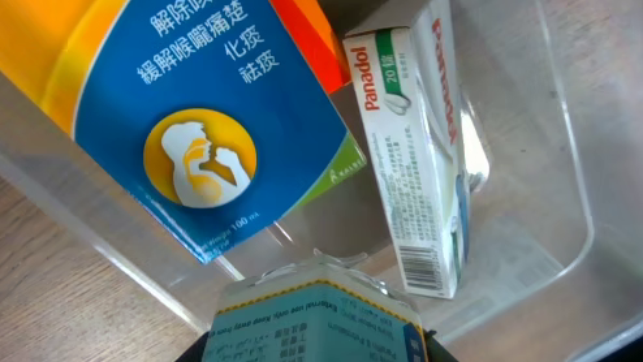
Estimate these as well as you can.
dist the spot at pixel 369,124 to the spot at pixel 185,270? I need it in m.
Approximately 0.131 meters
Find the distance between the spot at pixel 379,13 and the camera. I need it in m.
Approximately 0.151 meters
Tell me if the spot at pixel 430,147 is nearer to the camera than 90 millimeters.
No
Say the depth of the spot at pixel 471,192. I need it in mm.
Approximately 234 millimeters
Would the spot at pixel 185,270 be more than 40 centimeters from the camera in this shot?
No
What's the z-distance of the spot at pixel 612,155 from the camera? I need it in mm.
Approximately 244 millimeters
